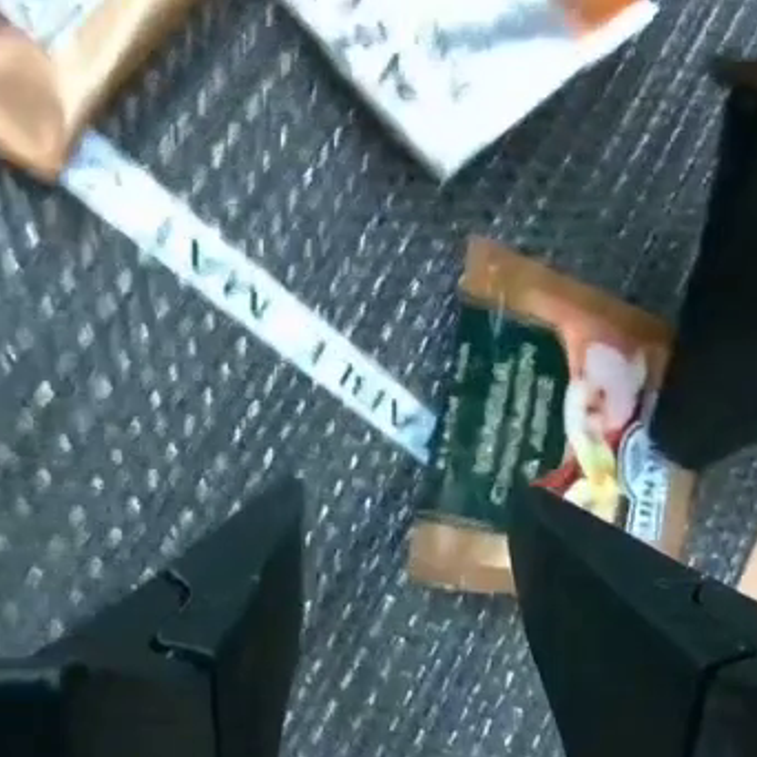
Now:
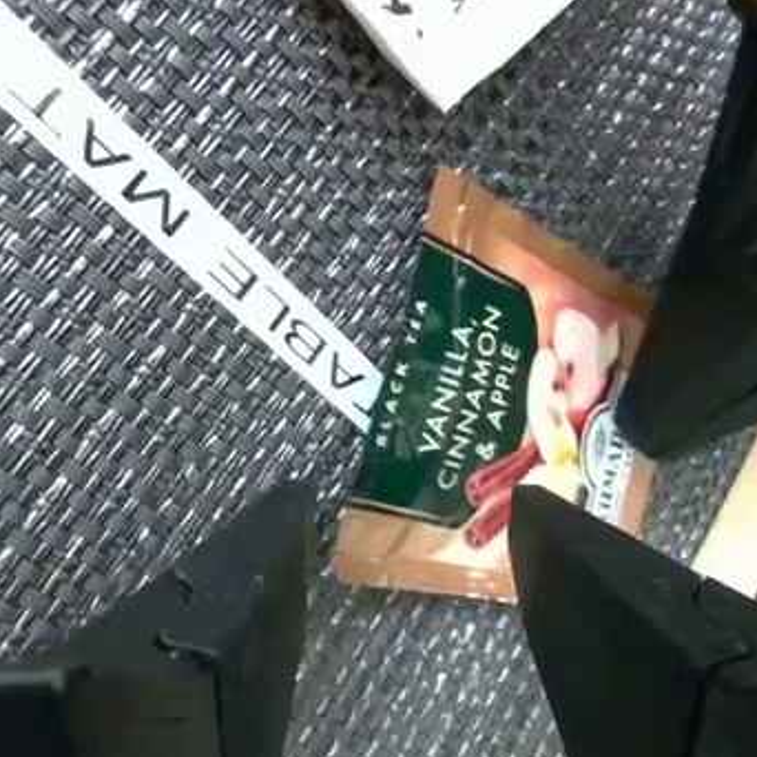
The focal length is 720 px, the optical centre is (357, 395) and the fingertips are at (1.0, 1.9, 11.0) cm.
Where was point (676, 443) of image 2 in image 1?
[702, 453]
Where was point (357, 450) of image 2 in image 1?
[418, 479]
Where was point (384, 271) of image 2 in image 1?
[429, 327]
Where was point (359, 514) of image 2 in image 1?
[425, 531]
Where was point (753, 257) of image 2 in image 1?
[749, 287]
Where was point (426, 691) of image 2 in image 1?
[497, 686]
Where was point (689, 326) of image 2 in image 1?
[702, 350]
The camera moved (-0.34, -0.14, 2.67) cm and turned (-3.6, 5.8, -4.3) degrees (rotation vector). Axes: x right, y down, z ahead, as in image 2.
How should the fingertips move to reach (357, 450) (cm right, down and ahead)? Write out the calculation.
In image 1: (418, 479)
Lens distortion: small
Without the rotation = (418, 479) rotated by (3.6, -5.8, 4.3) degrees = (340, 435)
Disparity in x = 340 - 357 = -17 px
Pixels from centre = 340 - 357 = -17 px
Depth = (focal length · move right - pixels from centre · move ahead) / disparity = (720 · (-0.34) - (-17) · 2.67) / (-17) = (-244.8 - (-45.39)) / (-17) = -199.41 / (-17) = 11.7 cm
Right of the camera = (x - centre x) · depth / focal length = (357 - 357) · 11.7 / 720 = 0.0 cm
Down from the camera = (y - centre y) · depth / focal length = (450 - 395) · 11.7 / 720 = 0.9 cm
Offset = (right, down, depth) - fingertips = (0.0, 0.9, 11.7) - (1.0, 1.9, 11.0) = (-1.0, -1.0, 0.7) cm
Between the fingers? maybe
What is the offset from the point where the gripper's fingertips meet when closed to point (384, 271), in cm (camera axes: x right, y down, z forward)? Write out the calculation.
In image 1: (429, 327)
Lens distortion: small
Without the rotation = (429, 327) rotated by (3.6, -5.8, 4.3) degrees = (363, 284)
Disparity in x = 363 - 384 = -21 px
Pixels from centre = 363 - 357 = 6 px
Depth = (focal length · move right - pixels from centre · move ahead) / disparity = (720 · (-0.34) - 6 · 2.67) / (-21) = (-244.8 - 16.02) / (-21) = -260.82 / (-21) = 12.4 cm
Right of the camera = (x - centre x) · depth / focal length = (384 - 357) · 12.4 / 720 = 0.5 cm
Down from the camera = (y - centre y) · depth / focal length = (271 - 395) · 12.4 / 720 = -2.1 cm
Offset = (right, down, depth) - fingertips = (0.5, -2.1, 12.4) - (1.0, 1.9, 11.0) = (-0.5, -4.0, 1.4) cm
Between the fingers? no
